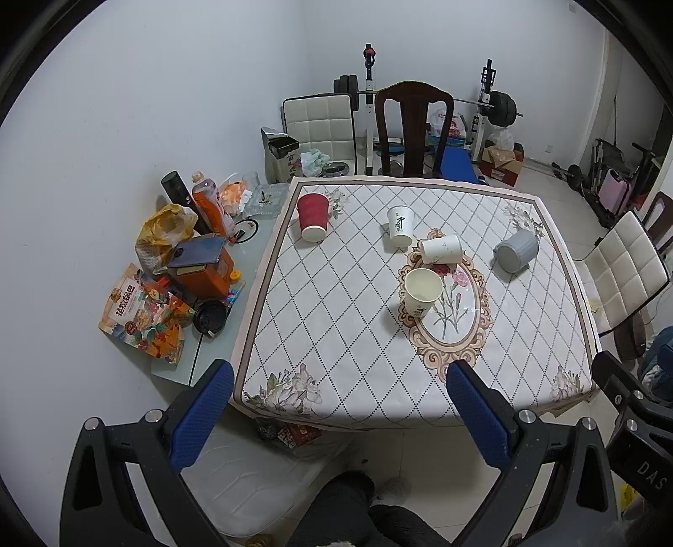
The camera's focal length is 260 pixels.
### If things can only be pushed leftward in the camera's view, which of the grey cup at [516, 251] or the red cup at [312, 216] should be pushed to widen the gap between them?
the red cup

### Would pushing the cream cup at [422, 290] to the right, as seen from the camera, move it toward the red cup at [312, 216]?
no

